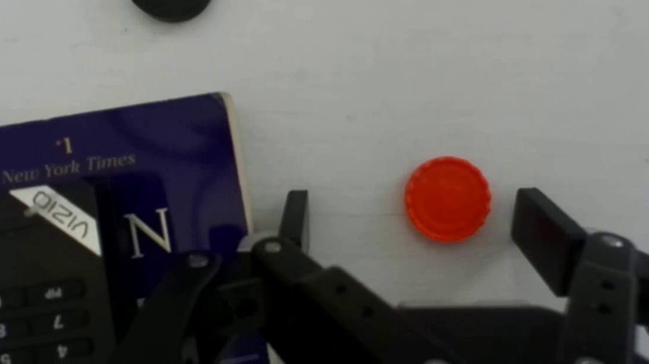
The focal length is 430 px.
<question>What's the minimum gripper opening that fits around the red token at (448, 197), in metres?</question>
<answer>About 0.032 metres.</answer>
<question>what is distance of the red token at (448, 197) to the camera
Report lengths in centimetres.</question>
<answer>Approximately 16.1 centimetres.</answer>
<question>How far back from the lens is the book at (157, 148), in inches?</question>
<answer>It's about 5.2 inches away.</answer>
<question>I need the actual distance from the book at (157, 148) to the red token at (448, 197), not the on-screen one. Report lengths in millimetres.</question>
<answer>It's about 102 millimetres.</answer>
